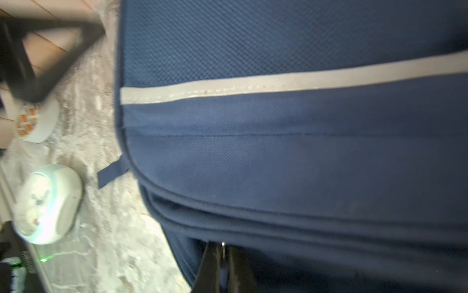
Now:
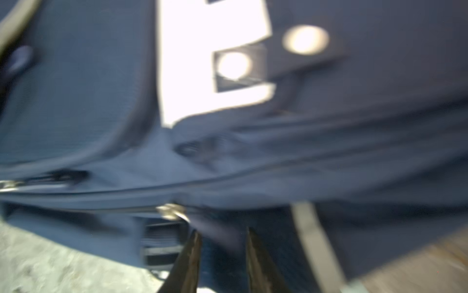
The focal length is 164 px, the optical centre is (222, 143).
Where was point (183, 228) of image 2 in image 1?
moved
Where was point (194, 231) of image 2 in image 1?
moved
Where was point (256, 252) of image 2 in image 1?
on the gripper
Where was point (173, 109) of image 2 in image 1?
out of view
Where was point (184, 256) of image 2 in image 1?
on the gripper
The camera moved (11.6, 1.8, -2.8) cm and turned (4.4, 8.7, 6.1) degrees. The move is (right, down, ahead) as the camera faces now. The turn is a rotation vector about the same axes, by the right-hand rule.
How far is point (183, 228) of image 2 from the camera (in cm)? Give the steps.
In image 1: it moved, so can't triangulate
Estimated depth ≈ 9.5 cm
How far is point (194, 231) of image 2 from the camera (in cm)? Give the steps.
In image 1: it moved, so can't triangulate
Estimated depth ≈ 9.1 cm
